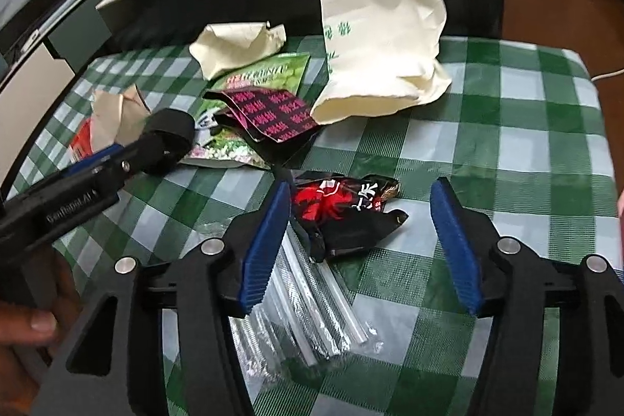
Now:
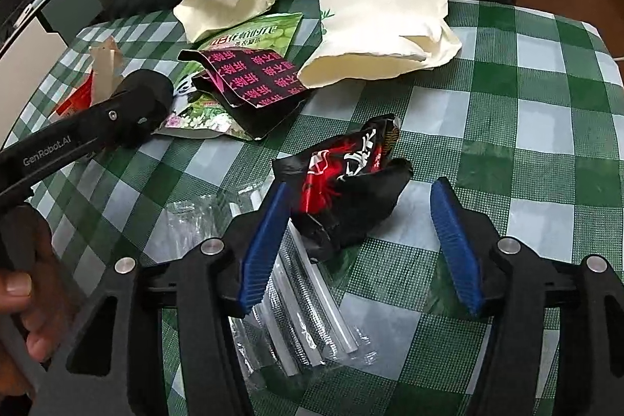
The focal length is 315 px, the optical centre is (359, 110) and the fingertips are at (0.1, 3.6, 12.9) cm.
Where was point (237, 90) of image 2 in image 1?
[259, 127]
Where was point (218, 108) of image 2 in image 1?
[240, 141]
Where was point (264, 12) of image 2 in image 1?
[275, 52]
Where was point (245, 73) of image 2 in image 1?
[265, 112]
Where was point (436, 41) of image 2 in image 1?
[428, 78]
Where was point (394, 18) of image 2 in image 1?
[392, 58]
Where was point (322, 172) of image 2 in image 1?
[331, 194]
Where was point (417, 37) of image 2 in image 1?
[412, 77]
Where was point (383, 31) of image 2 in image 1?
[382, 72]
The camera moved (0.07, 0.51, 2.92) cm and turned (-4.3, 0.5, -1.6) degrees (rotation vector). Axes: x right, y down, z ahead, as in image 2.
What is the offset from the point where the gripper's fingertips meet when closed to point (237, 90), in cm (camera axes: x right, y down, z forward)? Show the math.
Same point in image 1: (259, 127)
Lens distortion: too large to triangulate
Depth by eye: about 15.3 cm
Right of the camera: about -6.2 cm
Down from the camera: about -1.0 cm
From the fingertips = (right, down, depth) - fingertips = (-6.2, -1.0, 15.3) - (0.1, 3.6, 12.9) = (-6.3, -4.6, 2.4) cm
If I closed now, would that point be between the fingertips? no
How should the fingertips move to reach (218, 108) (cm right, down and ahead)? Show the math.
Same point in image 1: (240, 141)
Lens distortion: too large to triangulate
Depth by eye: about 17.7 cm
Right of the camera: about -8.5 cm
Down from the camera: about -0.1 cm
From the fingertips = (right, down, depth) - fingertips = (-8.5, -0.1, 17.7) - (0.1, 3.6, 12.9) = (-8.6, -3.7, 4.8) cm
If I closed now, would that point be between the fingertips? no
